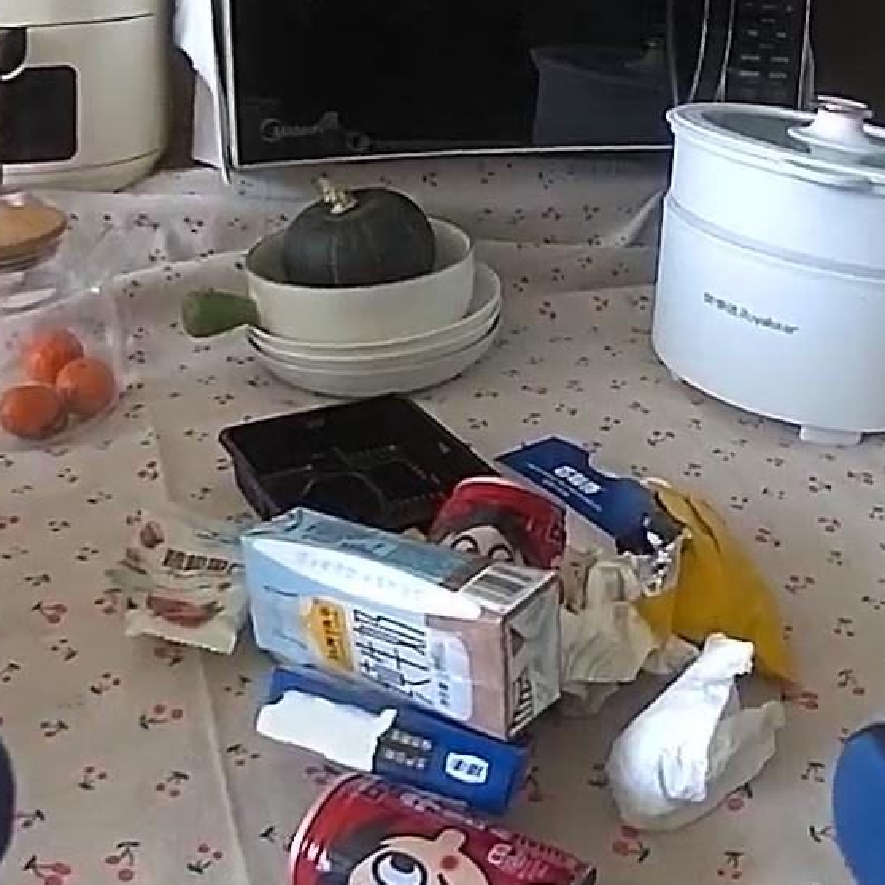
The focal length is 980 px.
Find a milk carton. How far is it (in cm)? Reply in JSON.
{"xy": [407, 617], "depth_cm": 31.0}
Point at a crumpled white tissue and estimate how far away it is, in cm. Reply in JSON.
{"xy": [687, 741], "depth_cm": 31.1}
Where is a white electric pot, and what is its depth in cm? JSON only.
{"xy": [822, 255], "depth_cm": 51.9}
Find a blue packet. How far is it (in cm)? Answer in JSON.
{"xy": [398, 741], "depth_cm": 30.8}
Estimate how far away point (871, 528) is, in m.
0.495
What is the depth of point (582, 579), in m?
0.390
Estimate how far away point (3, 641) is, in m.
0.409
